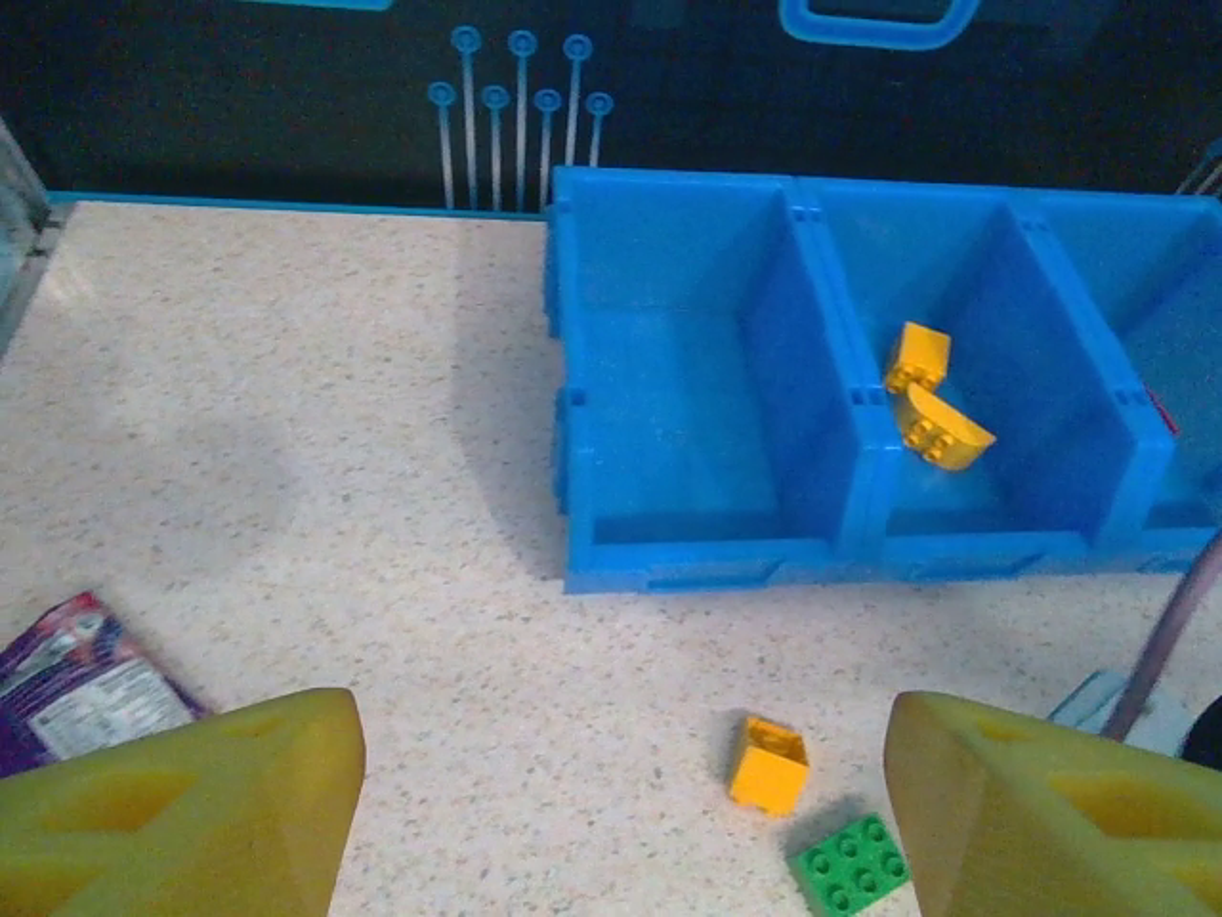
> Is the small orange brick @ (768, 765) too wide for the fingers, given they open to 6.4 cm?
No.
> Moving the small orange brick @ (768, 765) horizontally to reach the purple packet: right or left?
Left.
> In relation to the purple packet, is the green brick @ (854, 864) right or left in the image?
Right.
